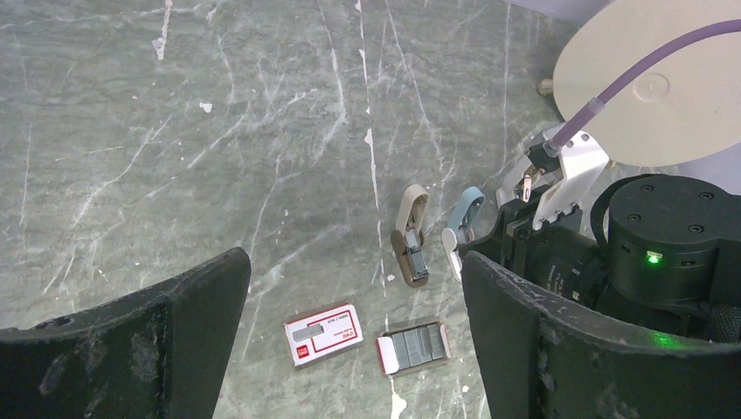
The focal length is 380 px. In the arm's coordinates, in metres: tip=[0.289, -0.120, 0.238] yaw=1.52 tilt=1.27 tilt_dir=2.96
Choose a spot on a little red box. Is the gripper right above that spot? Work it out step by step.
Little red box: at (325, 332)
Where the gripper would land: (268, 310)
Error right in the image ≈ 0.051 m
Error up in the image ≈ -0.018 m
Image right, in the arm's axes = (cos(yaw), sin(yaw)) = (cos(1.52), sin(1.52)) = (0.051, 0.999)
Image up, in the arm's axes = (-sin(yaw), cos(yaw)) = (-0.999, 0.051)
Move = error right * image right + error up * image up = 0.051 * (0.051, 0.999) + (-0.018) * (-0.999, 0.051) = (0.021, 0.050) m
New position = tip + move = (0.289, -0.120) + (0.021, 0.050) = (0.310, -0.070) m
Distance to move = sqrt(0.021^2 + 0.050^2) = 0.054 m
Lined up (within 0.02 m)? 0.054 >= 0.02, so no
